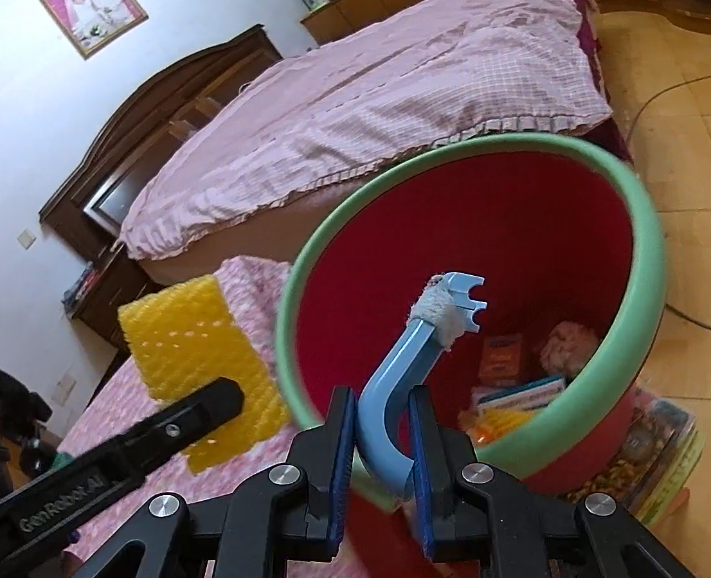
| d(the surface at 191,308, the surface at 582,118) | 52 centimeters |
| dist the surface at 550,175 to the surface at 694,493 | 60 centimeters |
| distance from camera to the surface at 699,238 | 65 centimeters |
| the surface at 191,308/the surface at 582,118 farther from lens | the surface at 582,118 |
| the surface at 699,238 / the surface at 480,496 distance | 97 centimeters |
